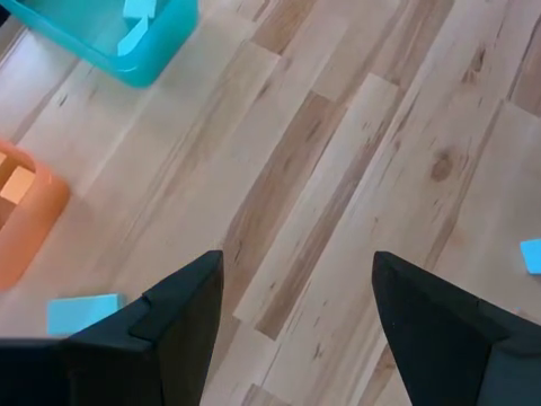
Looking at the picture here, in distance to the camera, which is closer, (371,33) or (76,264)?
(76,264)

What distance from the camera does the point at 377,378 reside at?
0.314 metres

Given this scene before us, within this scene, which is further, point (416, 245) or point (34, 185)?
point (416, 245)

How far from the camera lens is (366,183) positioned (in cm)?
35.1

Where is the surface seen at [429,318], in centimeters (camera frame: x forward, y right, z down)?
(7.4, 3.3, 2.4)

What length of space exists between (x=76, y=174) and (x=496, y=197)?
1.326ft

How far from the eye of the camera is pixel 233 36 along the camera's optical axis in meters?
0.383

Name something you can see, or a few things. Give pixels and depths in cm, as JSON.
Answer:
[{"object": "teal block", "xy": [82, 314], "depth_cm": 31.1}]

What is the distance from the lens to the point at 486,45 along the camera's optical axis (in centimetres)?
38.6

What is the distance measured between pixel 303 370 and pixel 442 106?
28.8cm

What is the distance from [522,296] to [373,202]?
0.518 ft

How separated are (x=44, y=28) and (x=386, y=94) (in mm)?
341

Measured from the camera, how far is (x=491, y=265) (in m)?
0.335

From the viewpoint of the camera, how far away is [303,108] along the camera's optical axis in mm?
367

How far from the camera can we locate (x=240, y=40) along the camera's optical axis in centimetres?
38.3

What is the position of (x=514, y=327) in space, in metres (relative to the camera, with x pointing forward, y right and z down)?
(0.063, 0.042, 0.022)

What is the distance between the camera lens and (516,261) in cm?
33.6

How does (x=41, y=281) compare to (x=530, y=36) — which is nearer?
(x=41, y=281)
